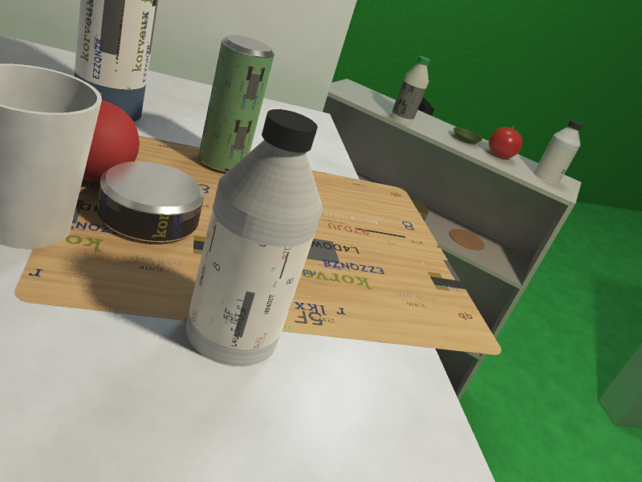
The spot at (255,243) is at a depth of 33 centimetres.
Along the depth axis, the can @ (235,101) lies beyond the bottle @ (256,245) by 24 centimetres.
Measured from the camera, the farther of the spot at (182,297) and the spot at (482,142) is the spot at (482,142).
Between the spot at (370,346) and the spot at (272,31), the nearer to the camera turns out to be the spot at (370,346).
In this image, the depth of the spot at (84,134) is roughly 39 centimetres.
The estimated depth of the spot at (259,295) from the camera is 35 centimetres.
